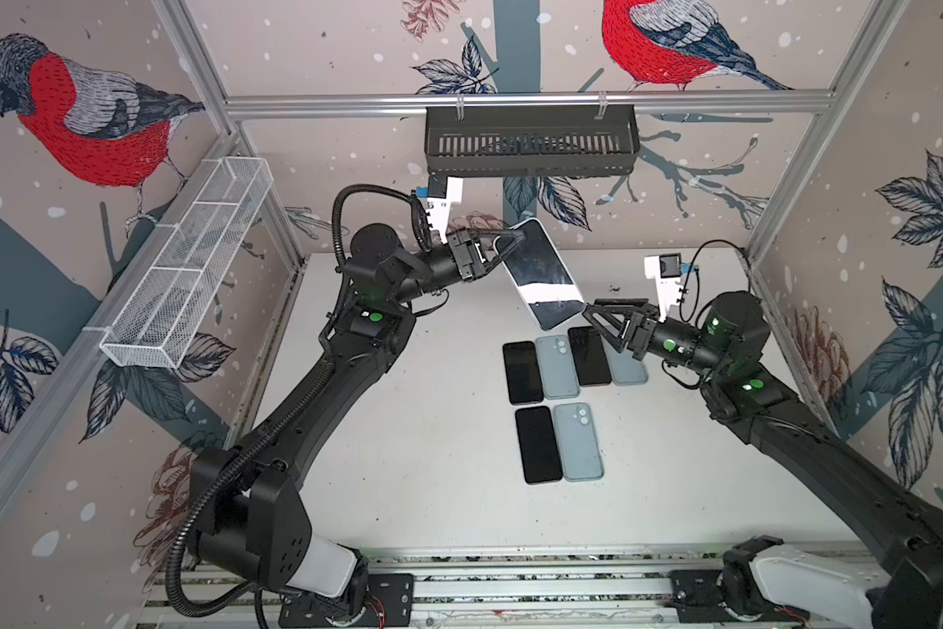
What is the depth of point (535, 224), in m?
0.65
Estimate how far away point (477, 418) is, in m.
0.96
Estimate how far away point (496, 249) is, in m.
0.66
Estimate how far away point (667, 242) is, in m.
1.28
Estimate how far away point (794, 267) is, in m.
1.14
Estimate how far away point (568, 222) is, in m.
1.24
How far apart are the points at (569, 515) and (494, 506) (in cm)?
13.2
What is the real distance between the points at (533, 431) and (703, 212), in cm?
71.1
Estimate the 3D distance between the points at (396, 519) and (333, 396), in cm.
42.7
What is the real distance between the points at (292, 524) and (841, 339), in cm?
102.0
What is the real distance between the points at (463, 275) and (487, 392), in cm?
45.0
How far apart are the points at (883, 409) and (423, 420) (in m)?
0.84
